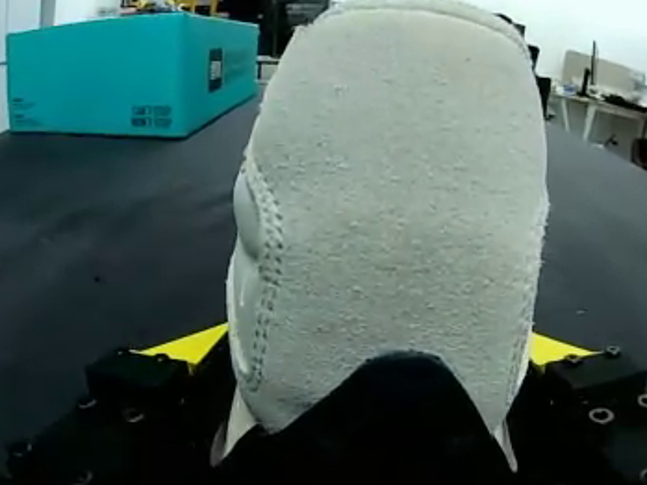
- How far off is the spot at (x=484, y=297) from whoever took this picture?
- 0.063 metres
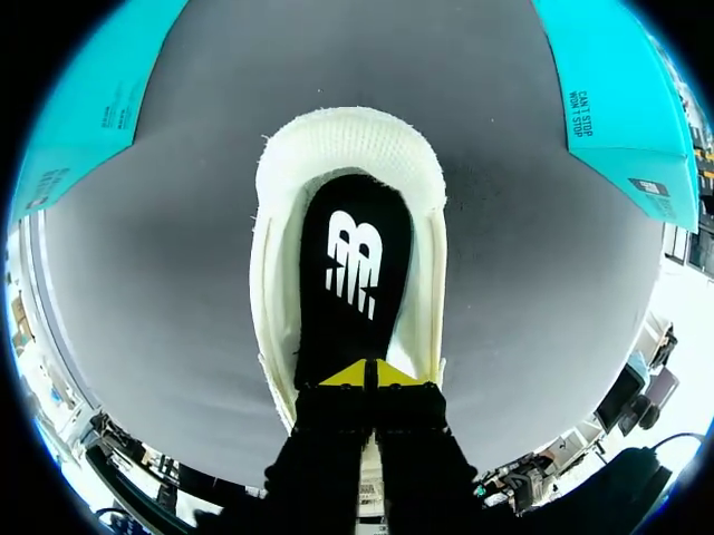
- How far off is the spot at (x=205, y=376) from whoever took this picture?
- 0.190 metres
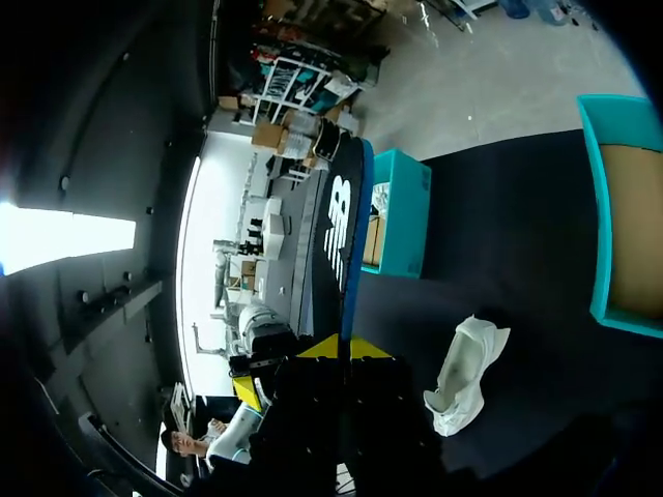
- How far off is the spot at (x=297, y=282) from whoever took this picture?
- 1.443 metres
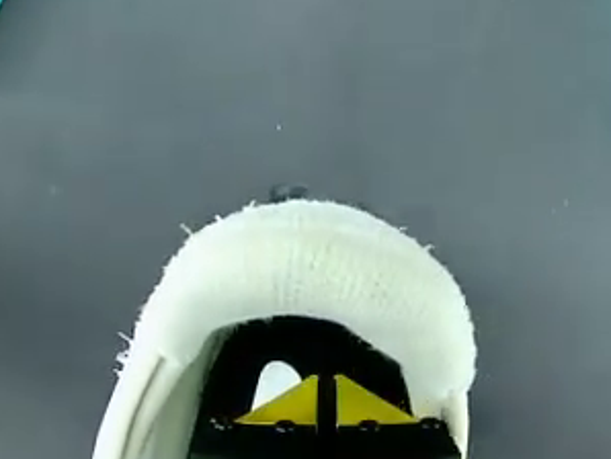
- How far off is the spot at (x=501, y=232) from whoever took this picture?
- 0.169 metres
